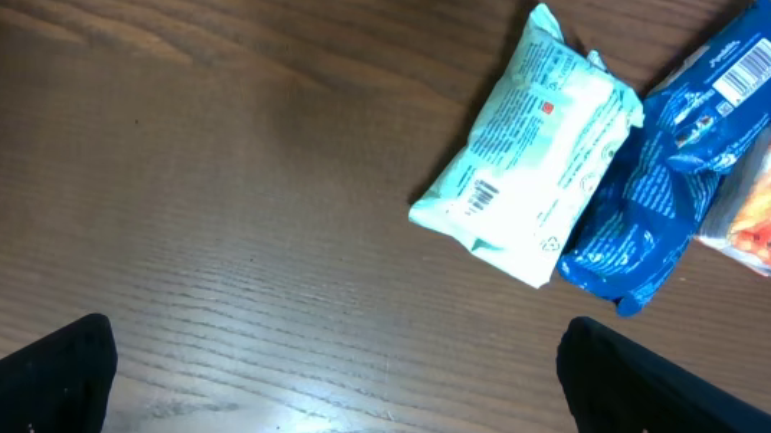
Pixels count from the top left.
end effector to the blue packet axial - 6 inches.
fingertip centering move for the blue packet - 8 inches to the right / 0 inches up.
the barcode seen at (760, 62) in-plane fingertip correction - 9 inches to the right / 1 inch up.
fingertips to the barcode seen at (760, 62) along approach axis - 7 inches.
